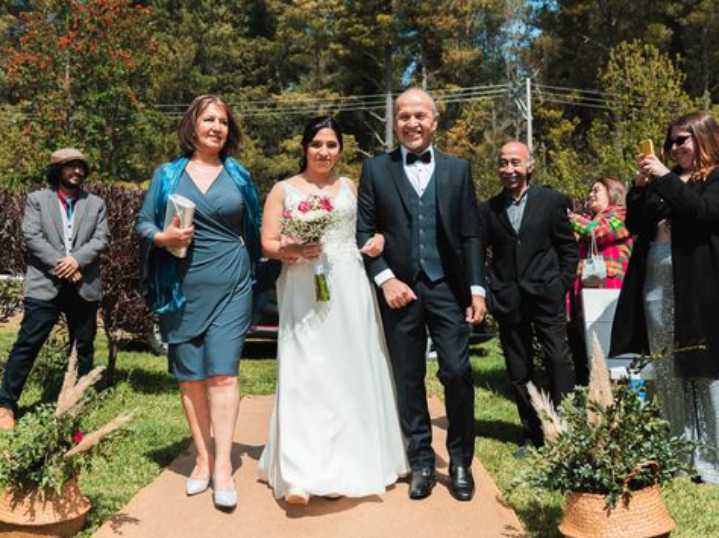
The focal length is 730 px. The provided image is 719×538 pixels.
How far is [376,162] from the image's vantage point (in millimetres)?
4491

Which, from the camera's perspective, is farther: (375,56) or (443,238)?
(375,56)

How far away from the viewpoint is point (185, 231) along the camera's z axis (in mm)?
4135

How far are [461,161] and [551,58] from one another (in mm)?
35035

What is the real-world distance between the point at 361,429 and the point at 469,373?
74 cm

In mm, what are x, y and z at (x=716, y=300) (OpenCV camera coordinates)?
(2253, 200, 4676)

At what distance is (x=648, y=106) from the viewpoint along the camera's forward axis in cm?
2140

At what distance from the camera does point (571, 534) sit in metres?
3.42

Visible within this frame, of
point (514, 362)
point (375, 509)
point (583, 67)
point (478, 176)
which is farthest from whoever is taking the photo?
point (583, 67)

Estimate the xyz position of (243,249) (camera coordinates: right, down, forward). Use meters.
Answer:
(-0.72, -0.12, 4.51)

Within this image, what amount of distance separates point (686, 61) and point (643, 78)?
490 inches

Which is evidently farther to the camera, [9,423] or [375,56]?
[375,56]

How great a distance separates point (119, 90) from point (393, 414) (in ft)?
64.9

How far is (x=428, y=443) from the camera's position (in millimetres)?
4473

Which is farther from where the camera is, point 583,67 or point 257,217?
point 583,67

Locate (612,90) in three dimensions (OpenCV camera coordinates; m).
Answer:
(9.01, -6.40, 26.20)

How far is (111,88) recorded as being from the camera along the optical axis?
71.1ft

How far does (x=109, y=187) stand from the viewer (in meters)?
8.80

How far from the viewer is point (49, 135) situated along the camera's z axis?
22.0 m

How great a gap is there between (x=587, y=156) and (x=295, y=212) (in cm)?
2457

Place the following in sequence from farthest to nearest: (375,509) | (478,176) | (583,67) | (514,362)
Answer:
(583,67), (478,176), (514,362), (375,509)

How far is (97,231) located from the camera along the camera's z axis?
615 centimetres

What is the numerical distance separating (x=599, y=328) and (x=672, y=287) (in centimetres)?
120
